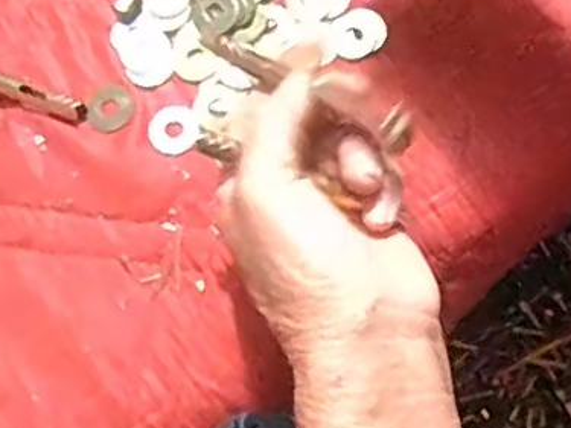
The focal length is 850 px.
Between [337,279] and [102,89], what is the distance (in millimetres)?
170

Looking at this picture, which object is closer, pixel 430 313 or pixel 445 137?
pixel 430 313

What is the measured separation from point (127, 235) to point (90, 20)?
0.104 metres

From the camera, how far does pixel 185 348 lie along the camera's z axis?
37.7 cm

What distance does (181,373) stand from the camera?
1.231 ft

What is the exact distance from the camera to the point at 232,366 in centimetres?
37.3

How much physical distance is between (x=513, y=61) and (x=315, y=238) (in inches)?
5.82

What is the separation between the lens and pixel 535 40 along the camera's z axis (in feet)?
1.230

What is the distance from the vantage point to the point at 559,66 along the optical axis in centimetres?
37.5

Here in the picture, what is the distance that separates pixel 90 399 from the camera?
0.376 m

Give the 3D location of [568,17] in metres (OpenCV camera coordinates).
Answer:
(0.130, -0.090, 0.371)

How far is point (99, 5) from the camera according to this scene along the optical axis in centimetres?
41.1

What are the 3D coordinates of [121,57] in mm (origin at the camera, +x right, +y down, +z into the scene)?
(-74, -73, 402)

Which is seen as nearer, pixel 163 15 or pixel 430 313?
pixel 430 313

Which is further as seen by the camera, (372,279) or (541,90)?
(541,90)

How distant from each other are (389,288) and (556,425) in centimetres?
45.2

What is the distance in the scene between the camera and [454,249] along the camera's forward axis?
14.52 inches

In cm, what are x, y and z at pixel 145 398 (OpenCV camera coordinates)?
(-5.6, 7.5, 37.5)

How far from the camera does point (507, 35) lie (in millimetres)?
376

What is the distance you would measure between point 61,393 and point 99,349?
0.022 metres

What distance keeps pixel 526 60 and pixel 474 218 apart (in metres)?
0.078
